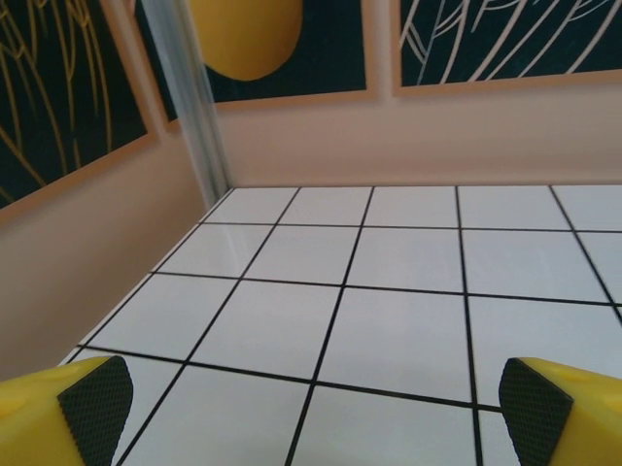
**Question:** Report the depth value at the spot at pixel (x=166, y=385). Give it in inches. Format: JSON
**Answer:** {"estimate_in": 10.6}

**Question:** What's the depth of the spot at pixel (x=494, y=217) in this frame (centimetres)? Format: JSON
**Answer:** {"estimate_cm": 39.3}

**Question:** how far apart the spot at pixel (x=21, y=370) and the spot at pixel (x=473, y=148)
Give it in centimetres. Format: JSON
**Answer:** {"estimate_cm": 51.2}

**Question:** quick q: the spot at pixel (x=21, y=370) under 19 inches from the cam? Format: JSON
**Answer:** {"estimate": true}

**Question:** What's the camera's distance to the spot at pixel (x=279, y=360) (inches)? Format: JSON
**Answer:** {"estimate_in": 10.8}

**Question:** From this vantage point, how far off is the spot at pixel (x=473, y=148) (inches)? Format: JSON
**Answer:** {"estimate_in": 18.6}

